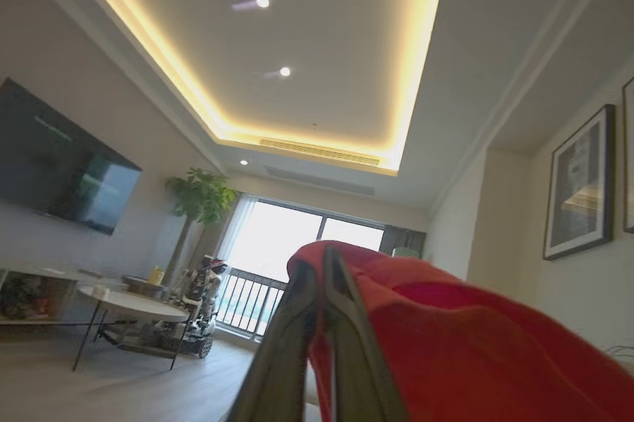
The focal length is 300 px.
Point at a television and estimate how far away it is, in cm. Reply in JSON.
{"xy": [33, 161], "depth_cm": 176.7}
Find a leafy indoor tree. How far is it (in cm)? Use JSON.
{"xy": [200, 190], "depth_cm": 294.6}
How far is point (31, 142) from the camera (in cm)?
173.5
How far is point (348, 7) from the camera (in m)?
1.427
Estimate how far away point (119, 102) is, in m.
2.270
